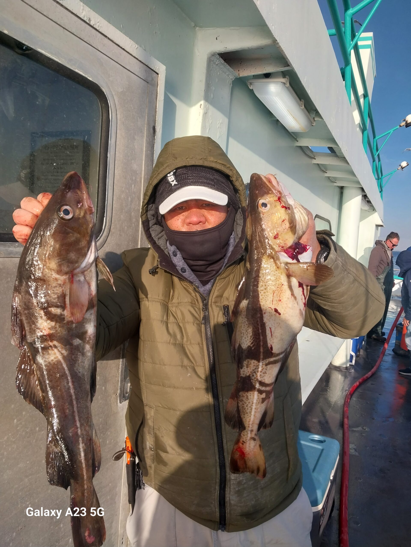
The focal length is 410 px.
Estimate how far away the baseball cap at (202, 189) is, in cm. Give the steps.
Endpoints: (155, 199), (237, 194)
Physical span ≈ 19.9 cm
Span in pixels = √((237 - 155)² + (199 - 194)²) = 82 px
Depth = focal length · physical span / span in pixels = 410 · 19.9 / 82 = 99.5 cm
